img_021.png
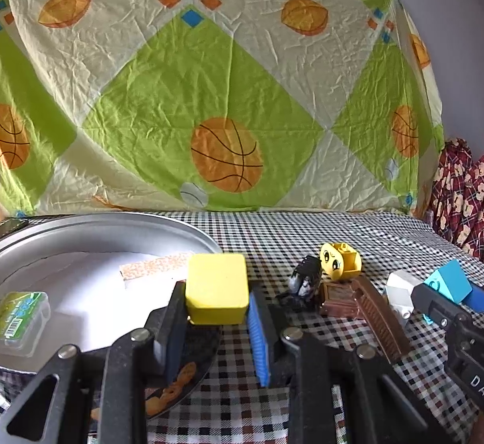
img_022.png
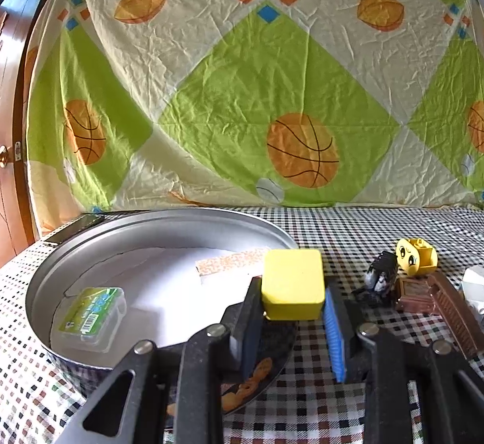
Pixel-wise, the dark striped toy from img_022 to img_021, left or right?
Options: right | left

left

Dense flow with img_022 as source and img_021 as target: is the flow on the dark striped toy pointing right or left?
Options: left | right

left

